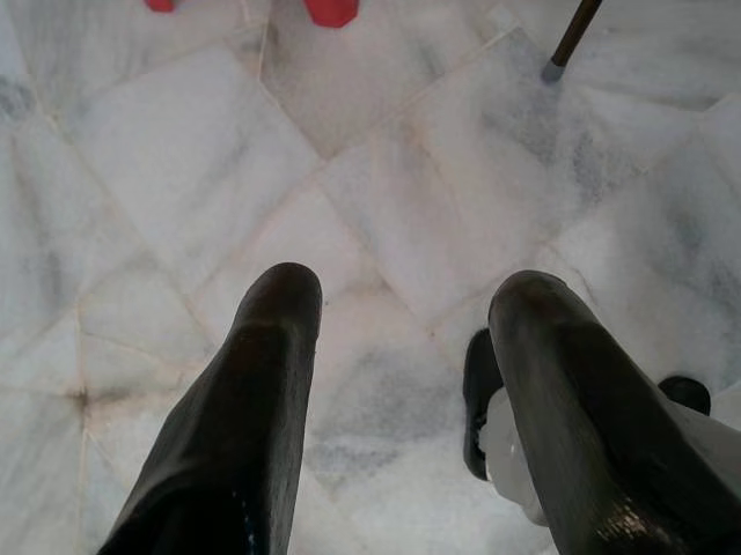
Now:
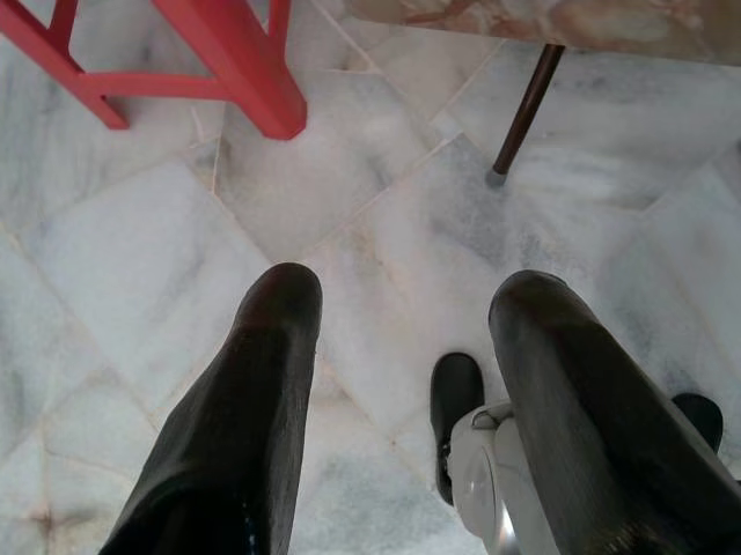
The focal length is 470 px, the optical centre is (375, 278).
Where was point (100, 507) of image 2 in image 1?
[134, 386]
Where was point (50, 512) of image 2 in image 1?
[85, 389]
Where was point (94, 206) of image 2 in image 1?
[135, 89]
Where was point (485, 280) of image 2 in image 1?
[534, 176]
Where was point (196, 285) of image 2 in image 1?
[238, 171]
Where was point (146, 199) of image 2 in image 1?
[189, 83]
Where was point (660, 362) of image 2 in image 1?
[707, 264]
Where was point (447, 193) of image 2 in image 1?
[500, 87]
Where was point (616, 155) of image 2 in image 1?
[679, 54]
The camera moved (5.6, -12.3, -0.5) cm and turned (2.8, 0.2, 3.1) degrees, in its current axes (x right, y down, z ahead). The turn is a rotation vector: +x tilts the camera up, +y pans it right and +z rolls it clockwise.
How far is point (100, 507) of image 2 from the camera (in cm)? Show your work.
Same point in image 1: (134, 386)
Lens distortion: small
Corrected for the turn = (134, 386) rotated by (-2.8, -0.2, -3.1) degrees = (136, 424)
Disparity in y = 424 - 507 = -83 px
Pixels from centre = 424 - 278 = 146 px
Depth = (focal length * move down - pixels from centre * move ahead) / disparity = (470 * (-12.3) - 146 * (-0.5)) / (-83) = (-5781 - (-73)) / (-83) = -5708 / (-83) = 68.8 cm
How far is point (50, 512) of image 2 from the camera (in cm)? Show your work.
Same point in image 1: (85, 389)
Lens distortion: small
Corrected for the turn = (85, 389) rotated by (-2.8, -0.2, -3.1) degrees = (86, 430)
Disparity in y = 430 - 512 = -82 px
Pixels from centre = 430 - 278 = 152 px
Depth = (focal length * move down - pixels from centre * move ahead) / disparity = (470 * (-12.3) - 152 * (-0.5)) / (-82) = (-5781 - (-76)) / (-82) = -5705 / (-82) = 69.6 cm
